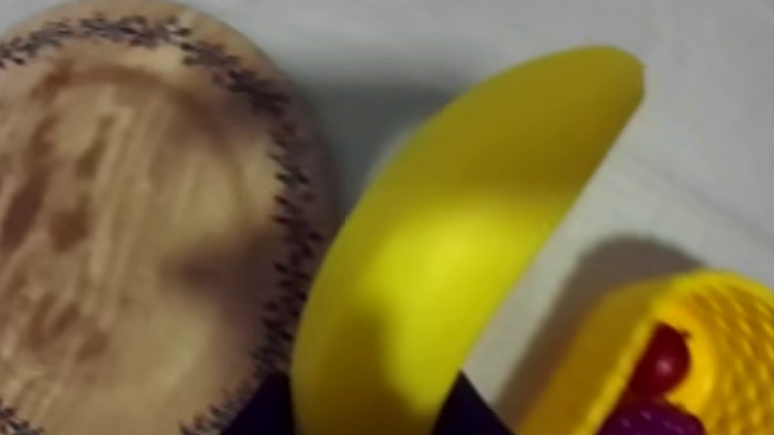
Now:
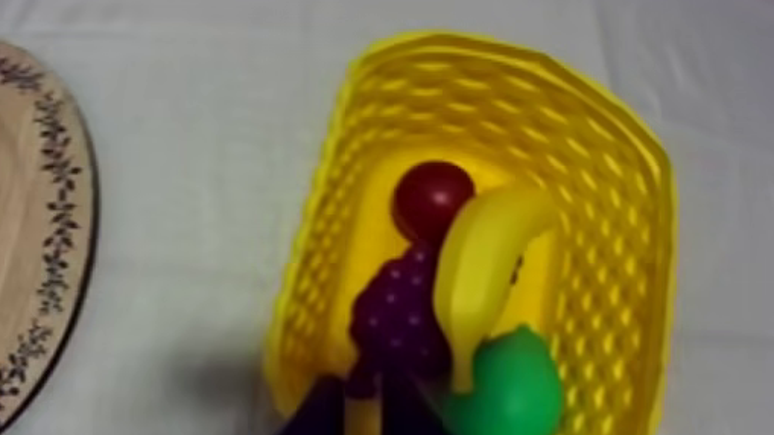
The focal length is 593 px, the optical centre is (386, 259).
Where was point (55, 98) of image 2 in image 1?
[298, 134]
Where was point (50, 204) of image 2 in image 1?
[280, 266]
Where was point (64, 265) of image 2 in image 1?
[288, 338]
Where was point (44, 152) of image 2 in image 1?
[278, 200]
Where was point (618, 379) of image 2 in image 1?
out of view
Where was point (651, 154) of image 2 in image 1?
out of view
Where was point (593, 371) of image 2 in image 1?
out of view
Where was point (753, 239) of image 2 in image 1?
out of view
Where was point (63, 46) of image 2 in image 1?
[304, 55]
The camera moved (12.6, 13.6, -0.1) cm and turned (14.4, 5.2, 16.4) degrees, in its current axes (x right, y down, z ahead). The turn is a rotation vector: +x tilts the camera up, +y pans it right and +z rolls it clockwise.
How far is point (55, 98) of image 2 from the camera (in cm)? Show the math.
In image 1: (298, 134)
Lens distortion: too large to triangulate
Depth ≈ 32.5 cm
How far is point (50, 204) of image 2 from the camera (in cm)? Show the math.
In image 1: (280, 266)
Lens distortion: too large to triangulate
Depth ≈ 30.9 cm
